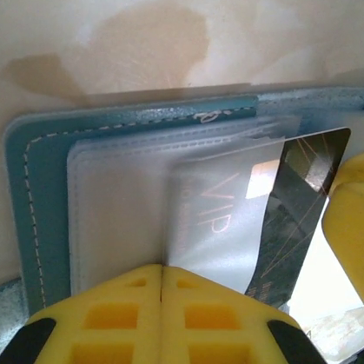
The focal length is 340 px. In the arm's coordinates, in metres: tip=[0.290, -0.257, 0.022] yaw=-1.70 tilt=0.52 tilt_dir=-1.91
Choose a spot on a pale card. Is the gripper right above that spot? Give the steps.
Pale card: at (212, 217)
Spot straight below the gripper: (147, 263)
Offset right in the picture: about 0.014 m
Offset up in the picture: about 0.019 m
Picture right, in the arm's axes = (cos(yaw), sin(yaw)) = (cos(-1.70), sin(-1.70)) = (-0.129, -0.992)
Picture up, in the arm's axes = (-sin(yaw), cos(yaw)) = (0.992, -0.129)
Move = offset right * picture right + offset up * picture up = 0.014 * (-0.129, -0.992) + 0.019 * (0.992, -0.129) = (0.017, -0.016) m
Goal = tip + move = (0.290, -0.257) + (0.017, -0.016) = (0.307, -0.273) m
Distance to move = sqrt(0.017^2 + (-0.016)^2) = 0.023 m
Lined up (within 0.02 m)? 0.023 >= 0.02, so no
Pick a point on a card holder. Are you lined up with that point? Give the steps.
Card holder: at (43, 208)
Spot straight below the gripper: (147, 263)
Offset right in the picture: about -0.025 m
Offset up in the picture: about 0.033 m
Picture right, in the arm's axes = (cos(yaw), sin(yaw)) = (cos(-1.70), sin(-1.70)) = (-0.129, -0.992)
Picture up, in the arm's axes = (-sin(yaw), cos(yaw)) = (0.992, -0.129)
Move = offset right * picture right + offset up * picture up = -0.025 * (-0.129, -0.992) + 0.033 * (0.992, -0.129) = (0.036, 0.021) m
Goal = tip + move = (0.290, -0.257) + (0.036, 0.021) = (0.326, -0.236) m
Distance to move = sqrt(0.036^2 + 0.021^2) = 0.042 m
Lined up (within 0.02 m)? 0.042 >= 0.02, so no
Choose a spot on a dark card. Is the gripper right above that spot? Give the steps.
Dark card: at (299, 199)
Spot straight below the gripper: (147, 263)
Offset right in the picture: about 0.043 m
Offset up in the picture: about 0.015 m
Picture right, in the arm's axes = (cos(yaw), sin(yaw)) = (cos(-1.70), sin(-1.70)) = (-0.129, -0.992)
Picture up, in the arm's axes = (-sin(yaw), cos(yaw)) = (0.992, -0.129)
Move = offset right * picture right + offset up * picture up = 0.043 * (-0.129, -0.992) + 0.015 * (0.992, -0.129) = (0.009, -0.045) m
Goal = tip + move = (0.290, -0.257) + (0.009, -0.045) = (0.299, -0.302) m
Distance to move = sqrt(0.009^2 + (-0.045)^2) = 0.046 m
Lined up (within 0.02 m)? 0.046 >= 0.02, so no
